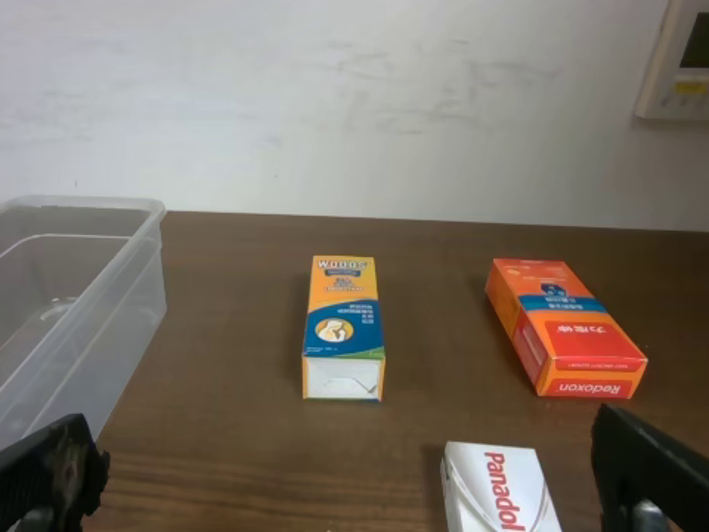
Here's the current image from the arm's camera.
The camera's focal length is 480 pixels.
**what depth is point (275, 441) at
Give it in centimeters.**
That's 30 centimeters.

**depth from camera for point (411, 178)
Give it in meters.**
Estimated at 0.61 meters.

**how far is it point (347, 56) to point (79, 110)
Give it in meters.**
About 0.34 meters, straight-line.

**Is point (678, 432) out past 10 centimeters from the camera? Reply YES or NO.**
YES

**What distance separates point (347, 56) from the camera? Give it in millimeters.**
Its depth is about 541 millimeters.

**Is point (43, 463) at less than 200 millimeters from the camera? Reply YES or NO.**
YES

